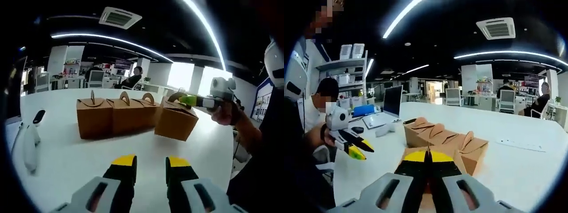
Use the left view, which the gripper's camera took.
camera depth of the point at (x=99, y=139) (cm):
22
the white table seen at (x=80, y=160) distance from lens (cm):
14
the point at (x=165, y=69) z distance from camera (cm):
525
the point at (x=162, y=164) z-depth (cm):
19
